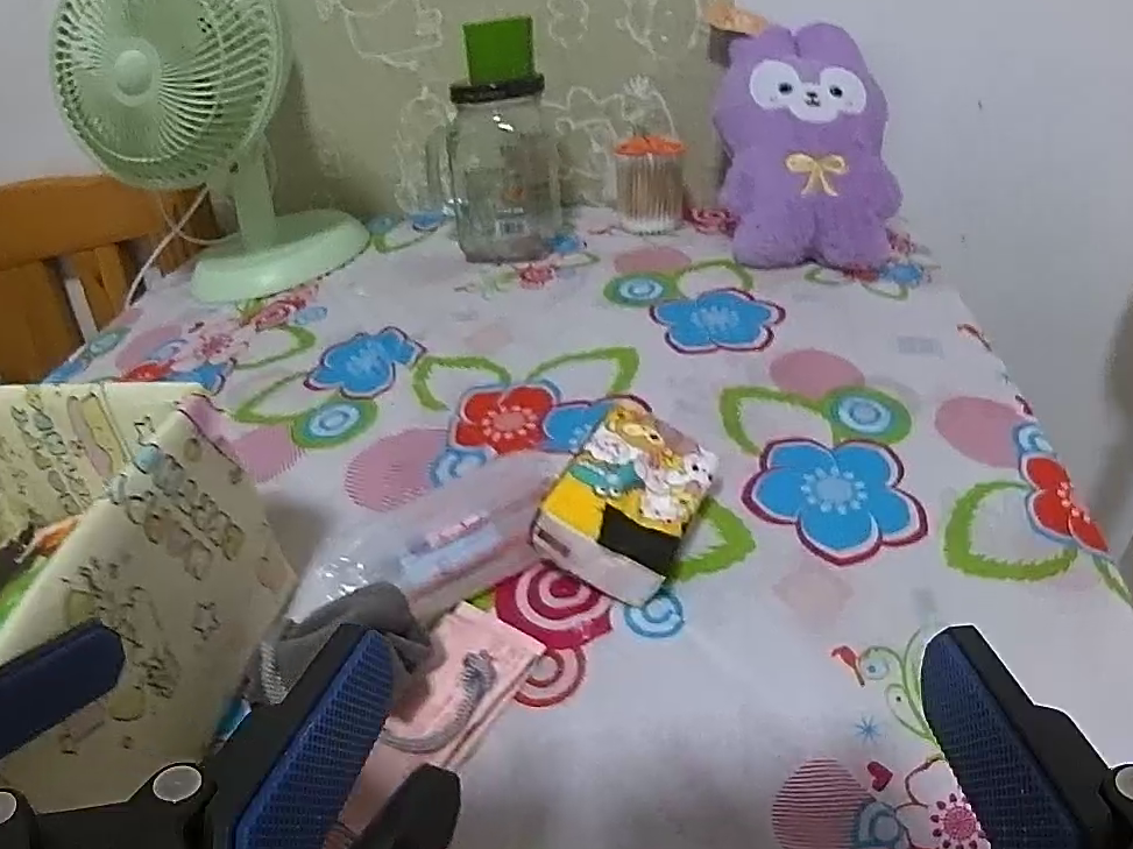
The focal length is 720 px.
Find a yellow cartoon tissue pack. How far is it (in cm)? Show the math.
Pixel: (618, 509)
Opposite edges: (567, 466), (683, 538)
Size in the image = sqrt((683 - 567)^2 + (538 - 466)^2) = 137 px
Physical size: about 5.0 cm
Distance from the camera = focal length * physical size / size in the image = 720 * 5.0 / 137 = 26.3 cm
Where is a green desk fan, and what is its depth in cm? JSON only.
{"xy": [172, 56], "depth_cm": 35.6}
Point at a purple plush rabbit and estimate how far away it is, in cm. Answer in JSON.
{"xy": [800, 114], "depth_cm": 48.5}
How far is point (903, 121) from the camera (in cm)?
58.0
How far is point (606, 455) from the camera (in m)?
0.272
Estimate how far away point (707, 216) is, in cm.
61.1
